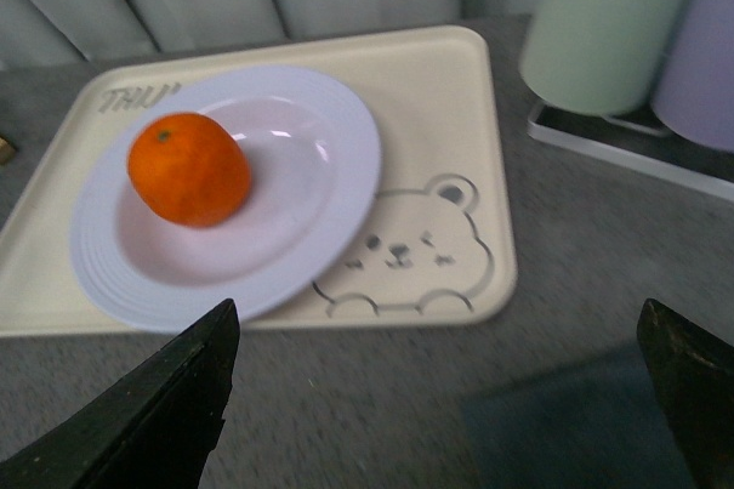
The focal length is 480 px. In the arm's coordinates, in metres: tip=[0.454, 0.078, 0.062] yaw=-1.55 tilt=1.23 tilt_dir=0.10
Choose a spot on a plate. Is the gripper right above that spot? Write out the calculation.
Plate: at (152, 271)
Going straight down, the gripper lands at: (477, 477)
Error right in the image: about -0.195 m
Error up in the image: about 0.116 m
Image right, in the arm's axes = (cos(yaw), sin(yaw)) = (cos(-1.55), sin(-1.55)) = (0.021, -1.000)
Image up, in the arm's axes = (-sin(yaw), cos(yaw)) = (1.000, 0.021)
Move = error right * image right + error up * image up = -0.195 * (0.021, -1.000) + 0.116 * (1.000, 0.021) = (0.112, 0.197) m
Target = tip + move = (0.454, 0.078) + (0.112, 0.197) = (0.566, 0.275) m
Distance to move = sqrt(0.112^2 + 0.197^2) = 0.227 m
Lined up (within 0.02 m)? 0.227 >= 0.02, so no
